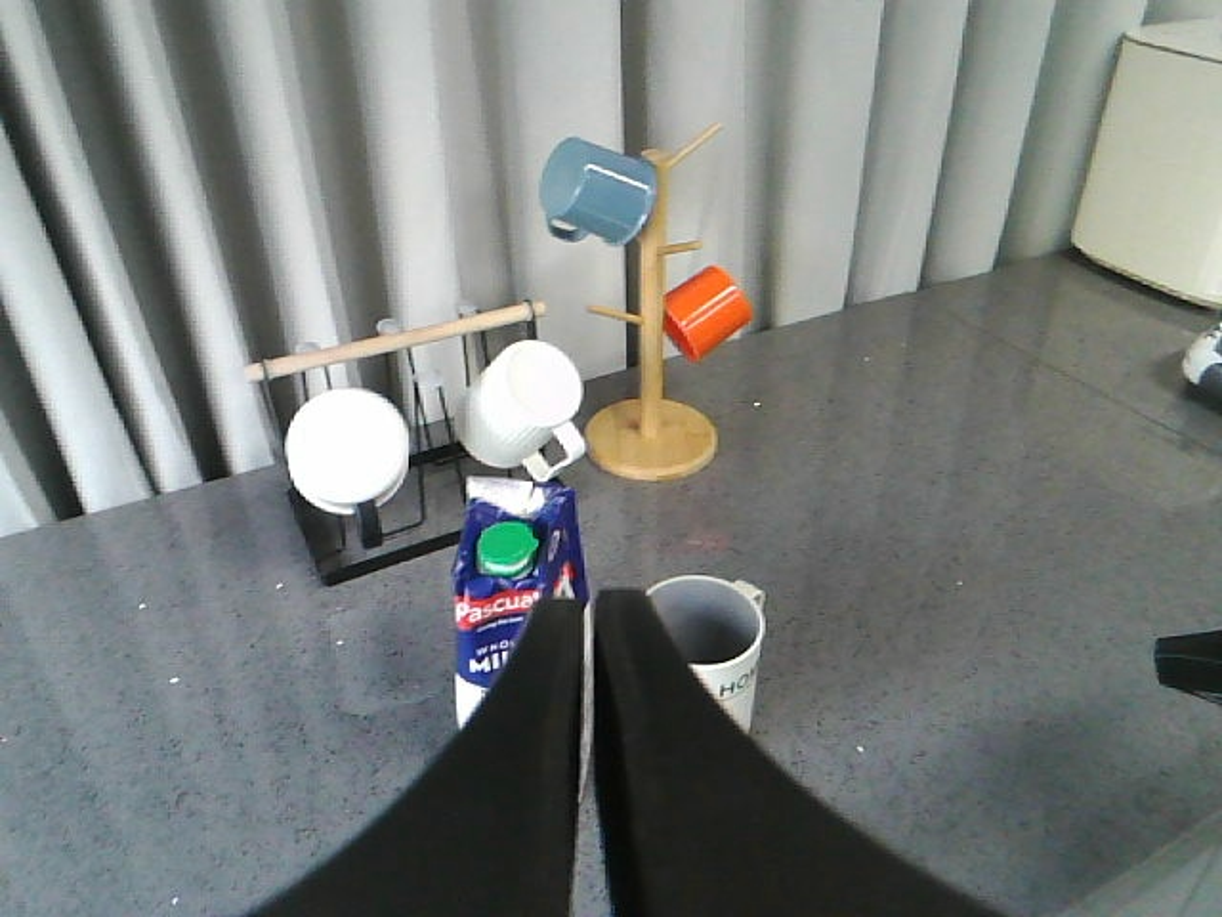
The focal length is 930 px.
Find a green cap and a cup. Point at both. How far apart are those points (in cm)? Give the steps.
Green cap: at (506, 545), depth: about 51.6 cm
Cup: at (596, 190), depth: about 74.3 cm
Gap in the image plane: about 25.5 cm
Depth gap = 74.3 - 51.6 = 22.7 cm
Distance = sqrt(gap in the image plane^2 + depth gap^2) = sqrt(25.5^2 + 22.7^2) = 34.1 cm
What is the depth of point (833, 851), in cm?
6.5
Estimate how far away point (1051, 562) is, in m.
0.756
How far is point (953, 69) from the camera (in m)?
0.978
